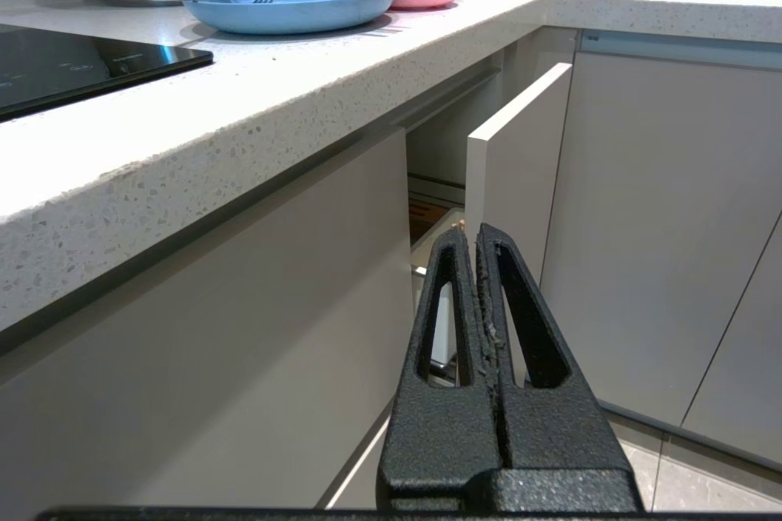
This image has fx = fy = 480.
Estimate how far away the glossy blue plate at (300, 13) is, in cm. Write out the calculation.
Physical size ≈ 16.1 cm
Edge pixels: (189, 11), (378, 15)
Size in the image = √((378 - 189)² + (15 - 11)²) = 189 px
Depth = focal length · physical size / size in the image = 480 · 16.1 / 189 = 40.9 cm
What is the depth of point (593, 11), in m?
0.622
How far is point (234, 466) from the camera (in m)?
0.355
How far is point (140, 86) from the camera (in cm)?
29.0
